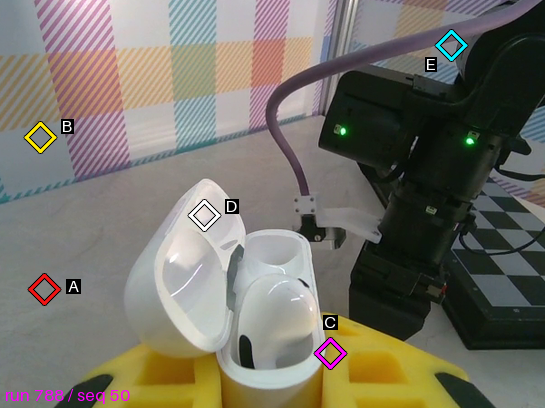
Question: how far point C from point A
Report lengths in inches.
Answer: 14.2 inches.

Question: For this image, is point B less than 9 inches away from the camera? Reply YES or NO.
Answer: NO.

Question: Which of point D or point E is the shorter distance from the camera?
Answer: Point D.

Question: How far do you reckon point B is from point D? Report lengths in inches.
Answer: 19.1 inches.

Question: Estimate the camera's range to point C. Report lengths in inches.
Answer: 2.7 inches.

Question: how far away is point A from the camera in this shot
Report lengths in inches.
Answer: 13.4 inches.

